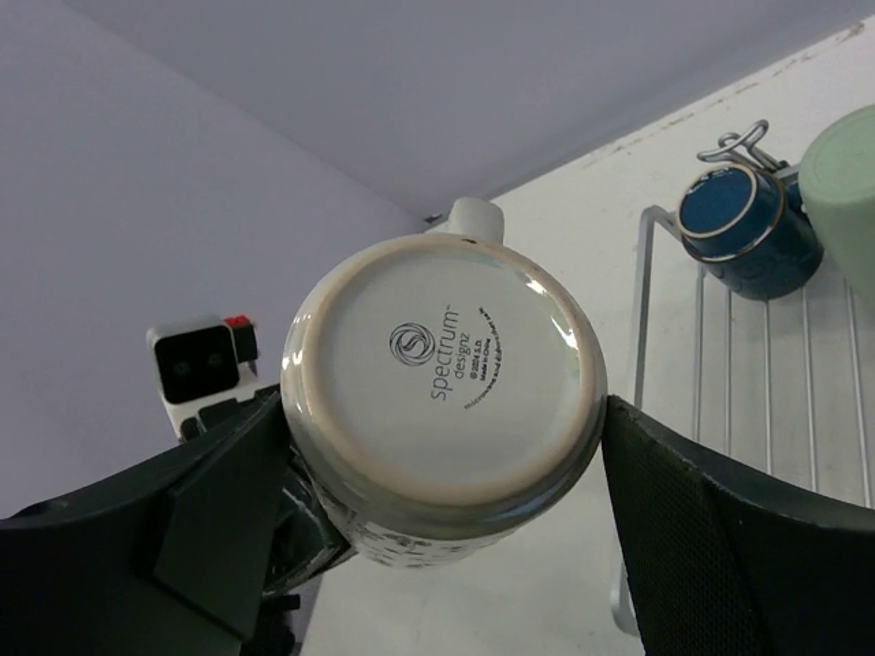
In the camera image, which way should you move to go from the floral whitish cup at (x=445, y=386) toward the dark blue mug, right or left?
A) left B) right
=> B) right
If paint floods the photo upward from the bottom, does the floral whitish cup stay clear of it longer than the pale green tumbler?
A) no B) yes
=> A) no
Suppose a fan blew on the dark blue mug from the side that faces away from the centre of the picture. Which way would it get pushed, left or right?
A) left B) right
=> A) left
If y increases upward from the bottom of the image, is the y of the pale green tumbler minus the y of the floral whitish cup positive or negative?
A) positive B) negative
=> A) positive
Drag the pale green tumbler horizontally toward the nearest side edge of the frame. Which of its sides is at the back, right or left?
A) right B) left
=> B) left
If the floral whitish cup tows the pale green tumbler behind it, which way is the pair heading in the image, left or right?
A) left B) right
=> A) left
